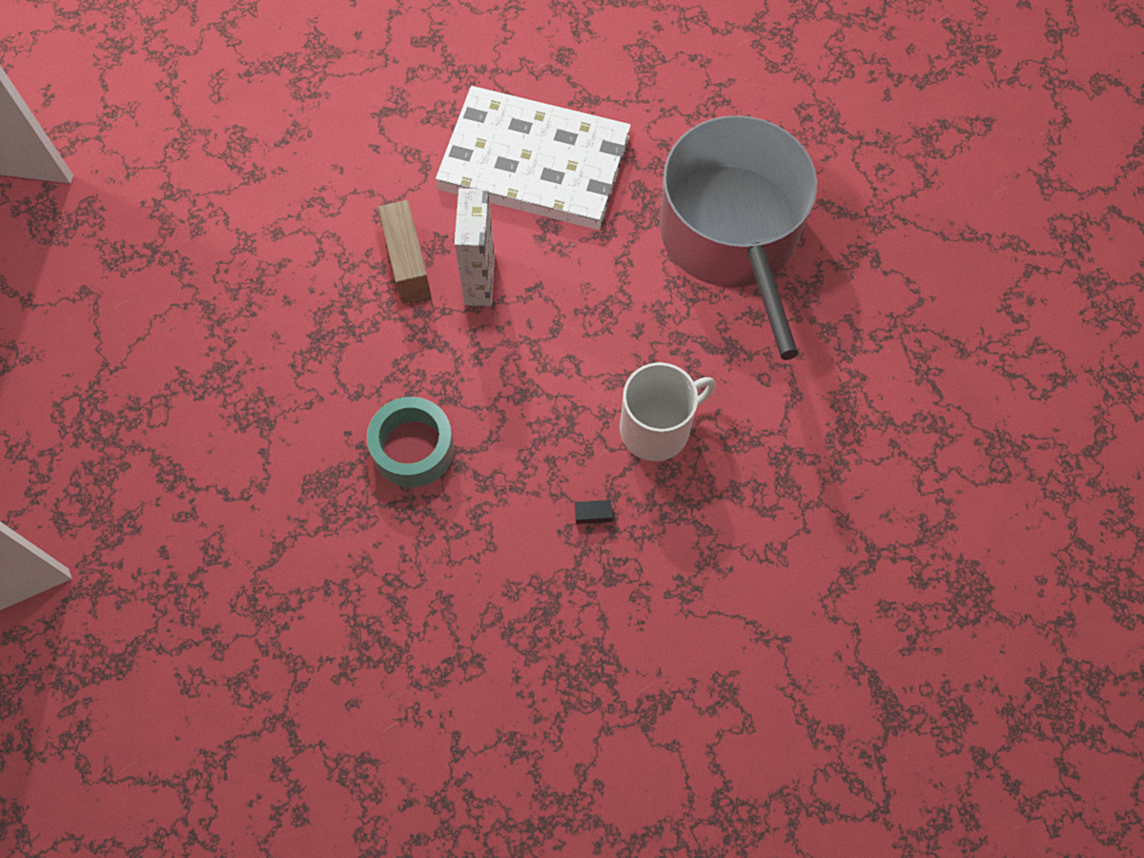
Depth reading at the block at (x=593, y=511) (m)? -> 1.52 metres
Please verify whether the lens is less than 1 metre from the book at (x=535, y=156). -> no
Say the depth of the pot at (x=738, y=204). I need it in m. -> 1.70 metres
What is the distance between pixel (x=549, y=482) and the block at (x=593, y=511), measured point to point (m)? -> 0.07 metres
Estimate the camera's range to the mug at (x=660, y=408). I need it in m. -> 1.59 metres
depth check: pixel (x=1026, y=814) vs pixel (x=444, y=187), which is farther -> pixel (x=444, y=187)
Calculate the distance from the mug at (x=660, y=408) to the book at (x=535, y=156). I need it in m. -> 0.41 metres
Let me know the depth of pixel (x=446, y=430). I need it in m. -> 1.53 metres
